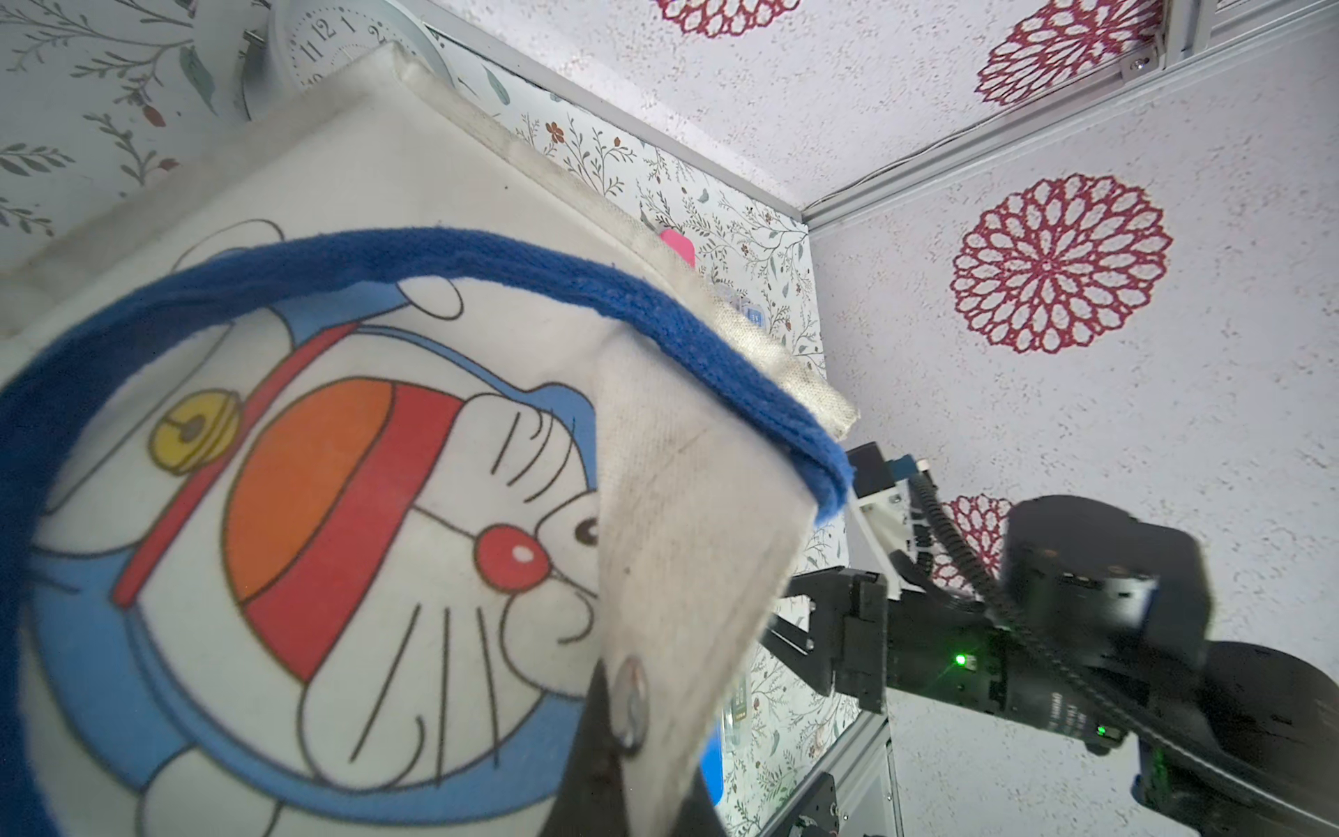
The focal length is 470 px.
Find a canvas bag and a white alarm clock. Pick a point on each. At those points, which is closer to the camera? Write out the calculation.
Canvas bag: at (462, 547), depth: about 12.6 cm
White alarm clock: at (318, 33), depth: about 24.9 cm
Depths: 12.6 < 24.9
Answer: canvas bag
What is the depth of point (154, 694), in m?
0.10
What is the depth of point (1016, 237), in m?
0.63
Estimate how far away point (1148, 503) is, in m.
0.55
